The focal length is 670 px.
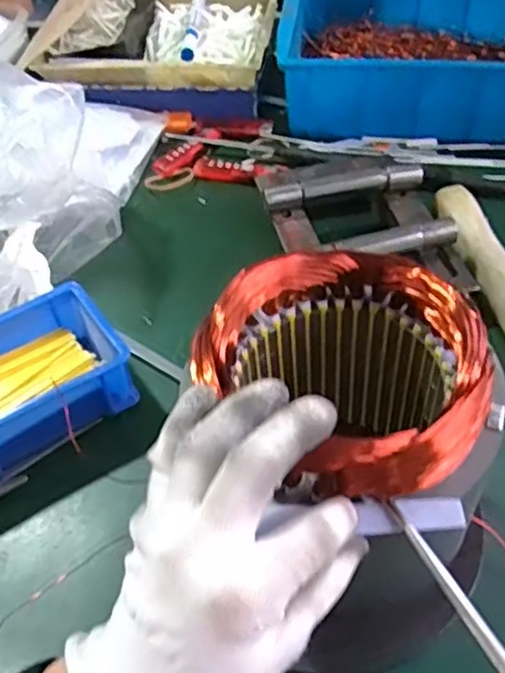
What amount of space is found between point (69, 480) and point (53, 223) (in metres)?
0.265

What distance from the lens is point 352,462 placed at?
273mm

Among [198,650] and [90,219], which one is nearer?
[198,650]

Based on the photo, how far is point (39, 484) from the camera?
46.5 cm

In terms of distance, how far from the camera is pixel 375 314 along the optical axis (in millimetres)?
360

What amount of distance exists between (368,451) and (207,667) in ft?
0.346

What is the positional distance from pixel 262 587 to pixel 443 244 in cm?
40.1

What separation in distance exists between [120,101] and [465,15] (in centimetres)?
41.2

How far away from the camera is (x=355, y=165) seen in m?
0.644

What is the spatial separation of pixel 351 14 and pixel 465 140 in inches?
9.46

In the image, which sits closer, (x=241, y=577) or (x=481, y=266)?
(x=241, y=577)

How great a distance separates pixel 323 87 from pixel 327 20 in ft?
0.622

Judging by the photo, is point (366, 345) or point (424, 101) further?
point (424, 101)

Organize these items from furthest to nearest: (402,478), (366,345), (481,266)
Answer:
(481,266), (366,345), (402,478)

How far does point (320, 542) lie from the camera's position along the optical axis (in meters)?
0.236

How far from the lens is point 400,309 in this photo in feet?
1.153

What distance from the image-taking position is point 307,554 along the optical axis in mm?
232

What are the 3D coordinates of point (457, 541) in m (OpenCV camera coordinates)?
(0.117, 0.117, 0.368)

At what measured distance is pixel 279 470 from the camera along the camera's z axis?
241mm

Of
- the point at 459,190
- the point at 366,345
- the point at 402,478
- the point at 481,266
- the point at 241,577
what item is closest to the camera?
the point at 241,577

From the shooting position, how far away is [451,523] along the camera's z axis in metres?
0.271

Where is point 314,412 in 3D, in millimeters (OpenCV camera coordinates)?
(24, 30, 255)

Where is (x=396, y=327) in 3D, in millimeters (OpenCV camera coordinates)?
(76, -4, 354)
